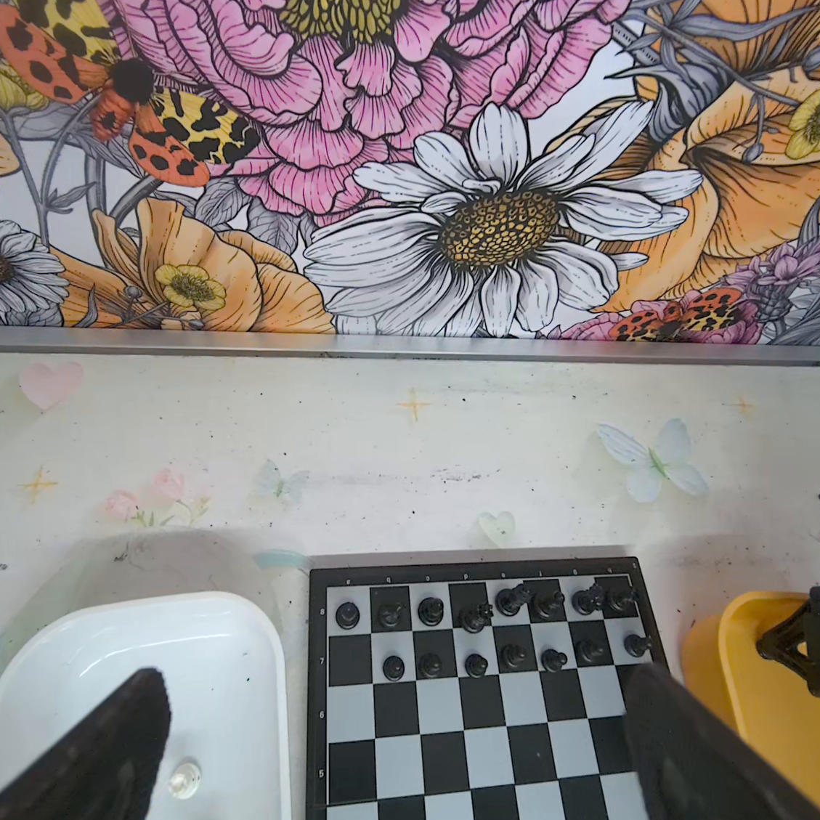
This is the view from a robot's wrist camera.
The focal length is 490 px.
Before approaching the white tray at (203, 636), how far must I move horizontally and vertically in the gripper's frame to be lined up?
left 14.3 cm and down 20.8 cm
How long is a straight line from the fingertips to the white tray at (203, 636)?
32.0 cm
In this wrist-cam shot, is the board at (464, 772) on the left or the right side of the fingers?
right
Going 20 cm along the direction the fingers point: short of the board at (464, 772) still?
no
